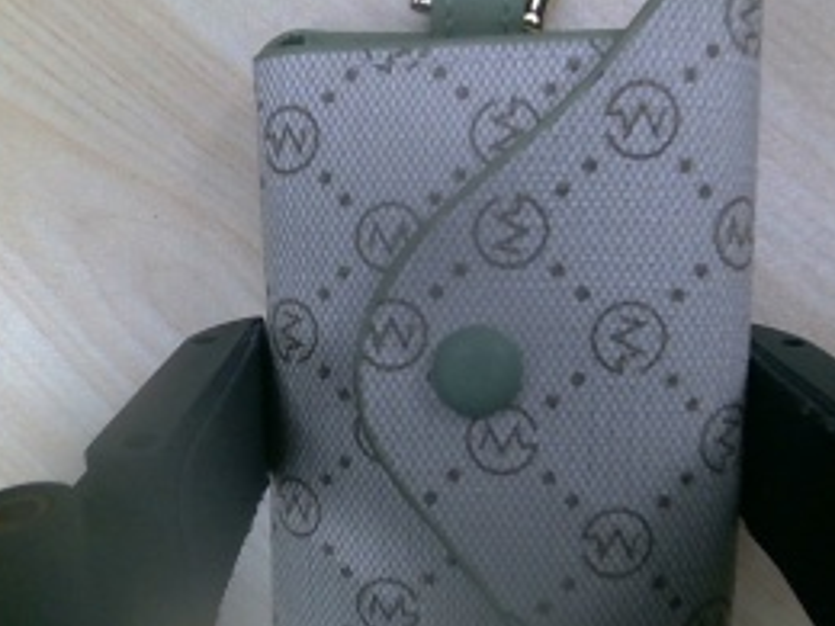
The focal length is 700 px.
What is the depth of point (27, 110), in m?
0.114
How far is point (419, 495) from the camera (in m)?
0.083
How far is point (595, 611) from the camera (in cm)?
8.4
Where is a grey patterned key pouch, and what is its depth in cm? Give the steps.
Pixel: (509, 171)
Edge pixels: (271, 337), (746, 337)
Size in pixels = 746 − 271 = 475 px
Actual size ≈ 5.6 cm
Depth = focal length × actual size / size in pixels = 700 × 5.6 / 475 = 8.3 cm
